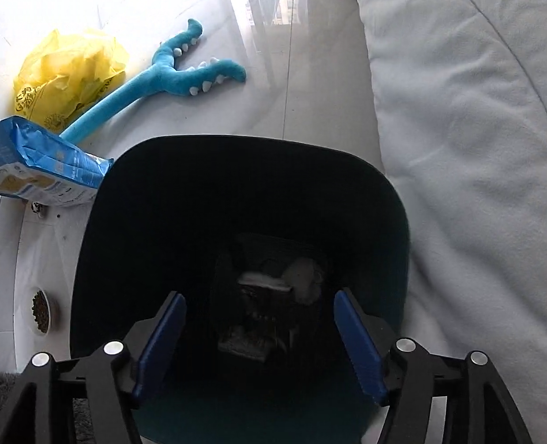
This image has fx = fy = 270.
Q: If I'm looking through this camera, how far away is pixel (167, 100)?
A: 0.527 m
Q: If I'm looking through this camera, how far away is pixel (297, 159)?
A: 0.162 m
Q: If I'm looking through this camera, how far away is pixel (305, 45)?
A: 0.530 m
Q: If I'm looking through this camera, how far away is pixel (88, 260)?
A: 0.168 m
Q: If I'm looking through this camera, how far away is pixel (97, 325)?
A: 0.176 m
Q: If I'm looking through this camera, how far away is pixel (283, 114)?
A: 0.490 m
